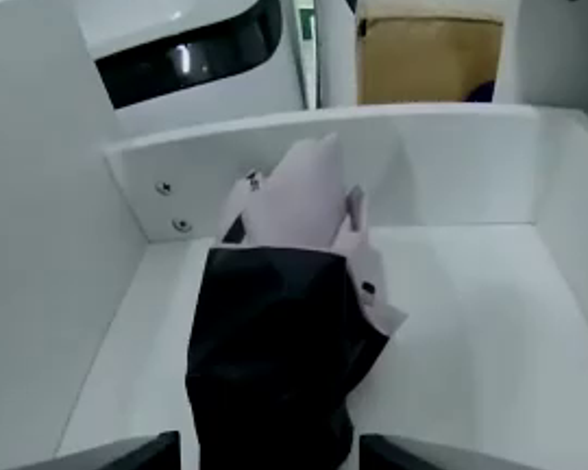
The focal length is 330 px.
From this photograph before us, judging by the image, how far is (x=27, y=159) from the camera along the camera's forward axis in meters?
0.14

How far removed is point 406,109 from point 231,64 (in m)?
0.51

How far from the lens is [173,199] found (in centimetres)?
21.6

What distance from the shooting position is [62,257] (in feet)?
0.51

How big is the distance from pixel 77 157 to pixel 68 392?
0.14 meters

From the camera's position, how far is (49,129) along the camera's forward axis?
0.493ft

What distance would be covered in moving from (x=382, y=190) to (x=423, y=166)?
1.17 inches

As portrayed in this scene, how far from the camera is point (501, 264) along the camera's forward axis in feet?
0.66

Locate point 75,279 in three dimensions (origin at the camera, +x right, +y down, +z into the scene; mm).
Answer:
(-125, 24, 163)

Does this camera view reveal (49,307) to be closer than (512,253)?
Yes

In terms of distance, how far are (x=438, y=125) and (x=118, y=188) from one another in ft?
0.69

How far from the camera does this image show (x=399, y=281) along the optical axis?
194mm

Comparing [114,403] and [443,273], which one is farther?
[443,273]

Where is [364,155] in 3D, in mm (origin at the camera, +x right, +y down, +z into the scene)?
(43, -48, 198)

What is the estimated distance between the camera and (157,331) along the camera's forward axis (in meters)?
0.18

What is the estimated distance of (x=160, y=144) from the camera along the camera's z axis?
19.2 centimetres

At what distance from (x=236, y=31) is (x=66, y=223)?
54.2 centimetres

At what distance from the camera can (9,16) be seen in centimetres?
12.0

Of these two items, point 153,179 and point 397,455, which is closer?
point 397,455

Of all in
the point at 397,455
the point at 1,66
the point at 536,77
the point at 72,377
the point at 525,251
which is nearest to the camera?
the point at 397,455

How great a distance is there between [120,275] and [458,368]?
21.4 centimetres

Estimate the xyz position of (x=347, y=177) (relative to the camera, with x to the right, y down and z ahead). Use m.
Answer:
(0.033, -0.036, 0.205)

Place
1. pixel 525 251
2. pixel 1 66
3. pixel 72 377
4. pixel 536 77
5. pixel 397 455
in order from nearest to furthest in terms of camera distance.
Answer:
pixel 397 455, pixel 1 66, pixel 72 377, pixel 536 77, pixel 525 251
